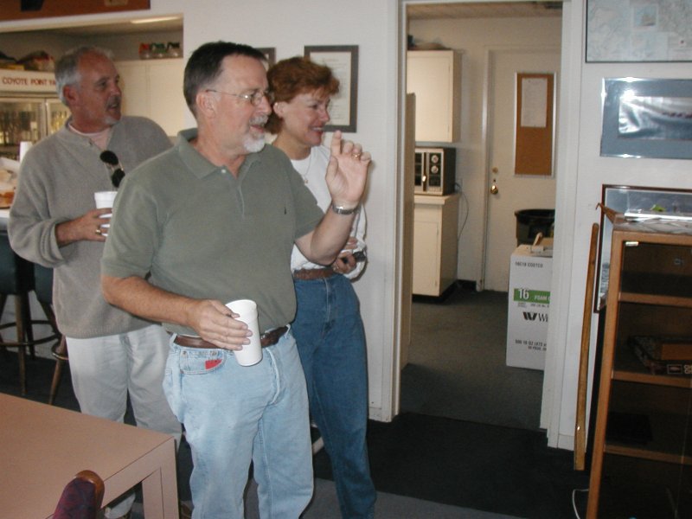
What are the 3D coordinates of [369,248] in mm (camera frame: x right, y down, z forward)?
(108, -49, 3002)

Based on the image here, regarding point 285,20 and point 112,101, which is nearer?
point 112,101

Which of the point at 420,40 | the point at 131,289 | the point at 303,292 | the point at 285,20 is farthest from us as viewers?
the point at 420,40

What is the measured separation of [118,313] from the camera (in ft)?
6.79

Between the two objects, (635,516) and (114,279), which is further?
(635,516)

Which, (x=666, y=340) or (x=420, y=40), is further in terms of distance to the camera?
(x=420, y=40)

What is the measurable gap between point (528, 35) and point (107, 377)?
436 centimetres

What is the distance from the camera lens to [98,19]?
11.0 feet

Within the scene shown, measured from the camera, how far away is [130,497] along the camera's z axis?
2209 millimetres

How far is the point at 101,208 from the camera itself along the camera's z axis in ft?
6.29

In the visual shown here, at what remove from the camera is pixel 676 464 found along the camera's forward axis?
7.23 feet

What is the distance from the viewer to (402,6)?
2.83m

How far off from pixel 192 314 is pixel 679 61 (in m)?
2.08

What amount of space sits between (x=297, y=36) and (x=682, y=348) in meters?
2.01

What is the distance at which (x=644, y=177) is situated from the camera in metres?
2.57

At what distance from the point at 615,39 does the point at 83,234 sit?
79.5 inches

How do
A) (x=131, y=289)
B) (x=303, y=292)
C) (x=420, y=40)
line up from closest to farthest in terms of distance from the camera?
1. (x=131, y=289)
2. (x=303, y=292)
3. (x=420, y=40)

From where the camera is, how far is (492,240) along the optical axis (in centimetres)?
564

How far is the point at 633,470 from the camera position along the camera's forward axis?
2.29 m

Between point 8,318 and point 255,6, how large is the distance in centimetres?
243

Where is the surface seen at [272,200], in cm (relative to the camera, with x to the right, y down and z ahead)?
(-18, -15, 162)

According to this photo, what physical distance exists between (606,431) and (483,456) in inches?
31.2

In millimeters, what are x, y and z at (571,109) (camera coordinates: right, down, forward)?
(882, -588, 2592)
